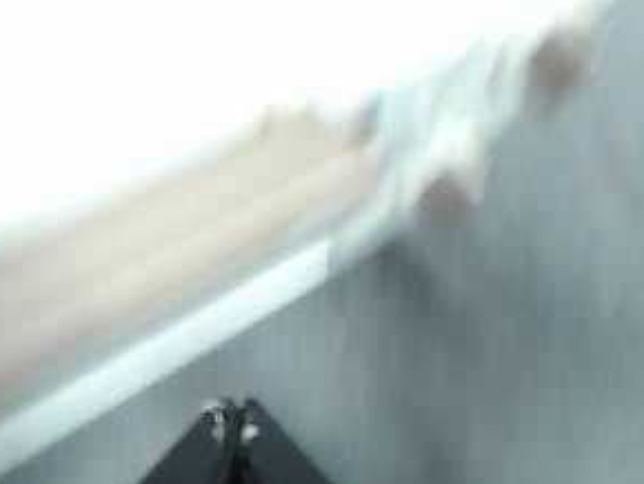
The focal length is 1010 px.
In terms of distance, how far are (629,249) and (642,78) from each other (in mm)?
120

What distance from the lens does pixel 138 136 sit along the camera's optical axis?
0.640ft

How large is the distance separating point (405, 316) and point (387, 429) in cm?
5.4

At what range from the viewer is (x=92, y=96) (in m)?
0.195

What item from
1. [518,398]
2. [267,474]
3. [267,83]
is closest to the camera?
[267,474]

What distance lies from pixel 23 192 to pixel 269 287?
0.220m

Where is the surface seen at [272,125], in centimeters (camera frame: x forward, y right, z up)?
(22.1, -1.1, 2.6)

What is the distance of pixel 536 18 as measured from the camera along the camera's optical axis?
0.961 ft

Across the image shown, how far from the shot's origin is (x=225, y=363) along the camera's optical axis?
407mm

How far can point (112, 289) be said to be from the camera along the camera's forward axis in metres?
0.188

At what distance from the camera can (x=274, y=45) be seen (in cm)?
21.7

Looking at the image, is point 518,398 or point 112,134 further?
point 518,398

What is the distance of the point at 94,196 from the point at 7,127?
0.021 meters

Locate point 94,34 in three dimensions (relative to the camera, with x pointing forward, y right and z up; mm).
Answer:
(202, -46, 42)

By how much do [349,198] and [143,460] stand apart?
19.1 centimetres

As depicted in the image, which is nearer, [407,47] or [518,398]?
[407,47]

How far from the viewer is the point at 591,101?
1.821 feet

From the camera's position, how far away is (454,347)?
0.447 meters

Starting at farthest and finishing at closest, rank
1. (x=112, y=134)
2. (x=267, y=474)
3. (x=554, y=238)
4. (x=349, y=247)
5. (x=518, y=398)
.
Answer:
(x=554, y=238), (x=518, y=398), (x=349, y=247), (x=112, y=134), (x=267, y=474)

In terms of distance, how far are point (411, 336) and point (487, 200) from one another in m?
0.091

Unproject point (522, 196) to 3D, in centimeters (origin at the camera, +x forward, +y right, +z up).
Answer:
(50.5, 9.8, 2.2)

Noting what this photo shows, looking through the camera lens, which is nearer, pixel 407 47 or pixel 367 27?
pixel 367 27

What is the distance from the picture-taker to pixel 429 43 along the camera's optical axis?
258 millimetres
